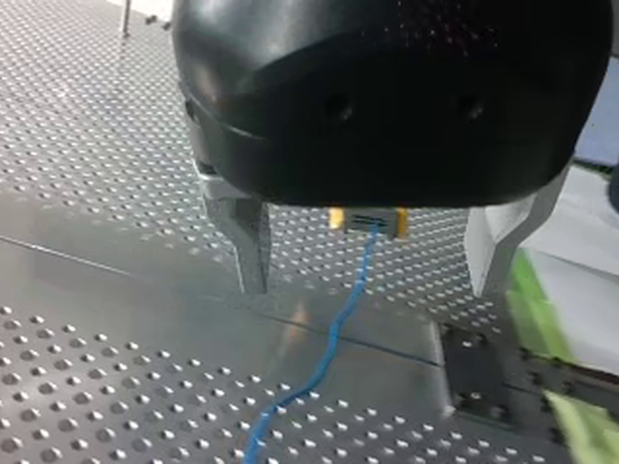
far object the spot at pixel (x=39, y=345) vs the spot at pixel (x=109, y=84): The spot at pixel (x=109, y=84)
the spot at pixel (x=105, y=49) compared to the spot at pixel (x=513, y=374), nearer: The spot at pixel (x=513, y=374)
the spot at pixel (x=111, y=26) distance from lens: 932 millimetres
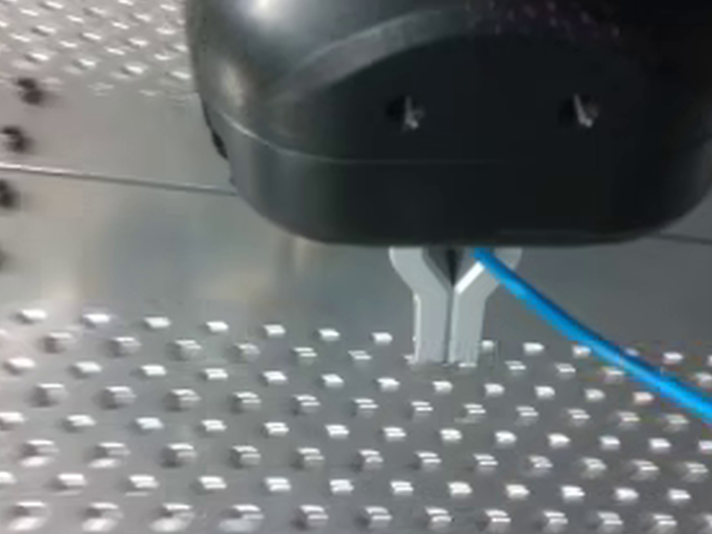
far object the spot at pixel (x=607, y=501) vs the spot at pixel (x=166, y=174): The spot at pixel (x=166, y=174)
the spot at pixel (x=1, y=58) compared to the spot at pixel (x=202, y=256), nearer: The spot at pixel (x=202, y=256)
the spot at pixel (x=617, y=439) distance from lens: 278 millimetres
